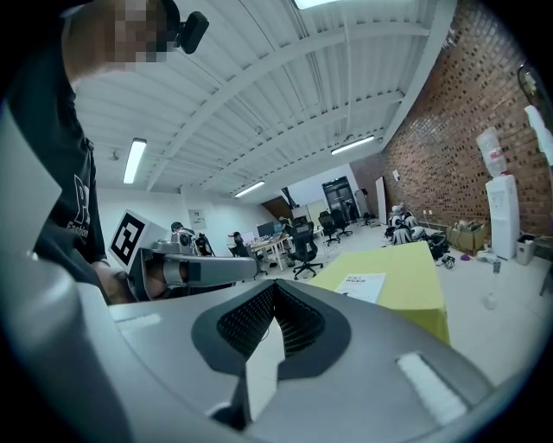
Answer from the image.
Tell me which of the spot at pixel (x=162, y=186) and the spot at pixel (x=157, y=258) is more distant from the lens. The spot at pixel (x=162, y=186).
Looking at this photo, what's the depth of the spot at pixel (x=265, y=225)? 4.01 m.
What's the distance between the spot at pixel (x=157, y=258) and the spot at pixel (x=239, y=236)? 3.06 m.
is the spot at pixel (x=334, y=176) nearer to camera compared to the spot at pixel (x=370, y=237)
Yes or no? No.
